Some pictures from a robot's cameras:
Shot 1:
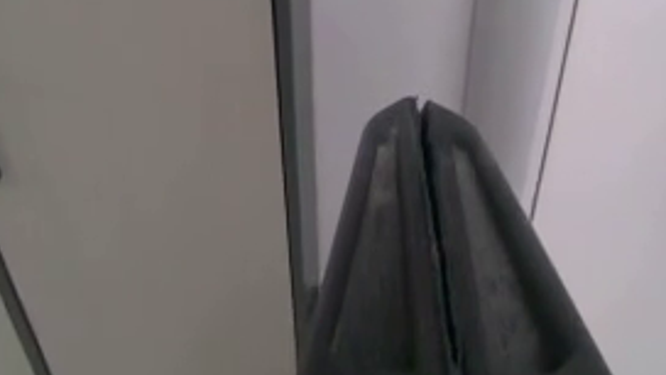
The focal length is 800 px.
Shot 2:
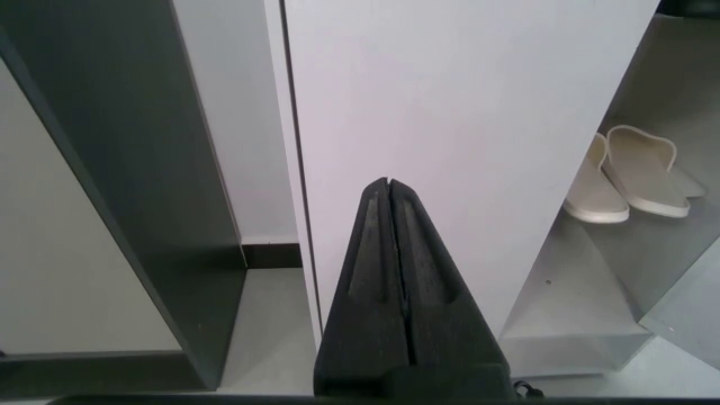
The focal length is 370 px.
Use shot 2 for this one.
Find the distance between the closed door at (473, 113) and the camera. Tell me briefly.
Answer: Estimated at 0.277 m.
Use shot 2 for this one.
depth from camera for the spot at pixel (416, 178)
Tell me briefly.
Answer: Estimated at 0.315 m.
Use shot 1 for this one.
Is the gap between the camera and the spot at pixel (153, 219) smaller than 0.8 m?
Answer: yes
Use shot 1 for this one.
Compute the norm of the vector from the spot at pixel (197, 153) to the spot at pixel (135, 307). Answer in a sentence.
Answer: It comes to 0.186 m.
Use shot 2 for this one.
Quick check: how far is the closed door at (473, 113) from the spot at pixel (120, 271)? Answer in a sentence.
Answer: They're about 0.372 m apart.
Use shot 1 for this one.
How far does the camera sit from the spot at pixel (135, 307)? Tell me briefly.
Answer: Somewhere near 0.678 m.
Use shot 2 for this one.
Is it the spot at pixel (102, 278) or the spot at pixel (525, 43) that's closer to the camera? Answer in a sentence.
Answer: The spot at pixel (525, 43) sits closer.
